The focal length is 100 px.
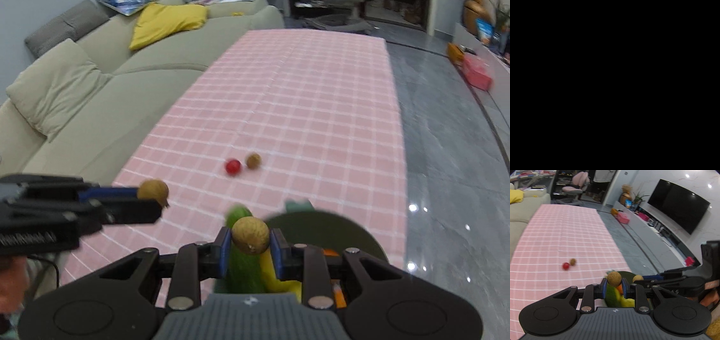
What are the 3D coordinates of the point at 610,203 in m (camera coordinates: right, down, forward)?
(-0.154, -1.687, 2.745)

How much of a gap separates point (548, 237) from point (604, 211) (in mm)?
2121

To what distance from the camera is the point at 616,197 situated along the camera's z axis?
2613 mm

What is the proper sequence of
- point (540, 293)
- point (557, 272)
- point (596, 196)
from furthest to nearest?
point (596, 196)
point (557, 272)
point (540, 293)

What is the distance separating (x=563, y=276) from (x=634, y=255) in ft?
3.743

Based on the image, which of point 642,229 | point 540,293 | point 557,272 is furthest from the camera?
point 642,229

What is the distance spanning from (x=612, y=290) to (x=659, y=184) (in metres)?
2.211

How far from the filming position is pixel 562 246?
42.5cm

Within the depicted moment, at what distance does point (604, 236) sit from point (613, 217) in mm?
1749

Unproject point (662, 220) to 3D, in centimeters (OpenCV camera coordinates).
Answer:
(91.3, -70.7, 163.7)

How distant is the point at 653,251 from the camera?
1.620 meters

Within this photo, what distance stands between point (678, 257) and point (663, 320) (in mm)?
1532

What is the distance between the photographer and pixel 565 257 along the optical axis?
390 millimetres

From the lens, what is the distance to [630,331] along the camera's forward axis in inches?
1.61

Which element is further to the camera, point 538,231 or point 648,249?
point 648,249

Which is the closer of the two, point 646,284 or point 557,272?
point 646,284

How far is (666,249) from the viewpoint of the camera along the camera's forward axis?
54.74 inches

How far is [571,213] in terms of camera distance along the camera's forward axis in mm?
715

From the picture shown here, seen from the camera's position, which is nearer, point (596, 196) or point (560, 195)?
point (560, 195)

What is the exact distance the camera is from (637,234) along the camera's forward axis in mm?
1919

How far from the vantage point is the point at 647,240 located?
67.63 inches

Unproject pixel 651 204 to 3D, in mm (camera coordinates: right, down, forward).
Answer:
(759, -1096, 1711)

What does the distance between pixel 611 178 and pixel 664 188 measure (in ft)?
5.647
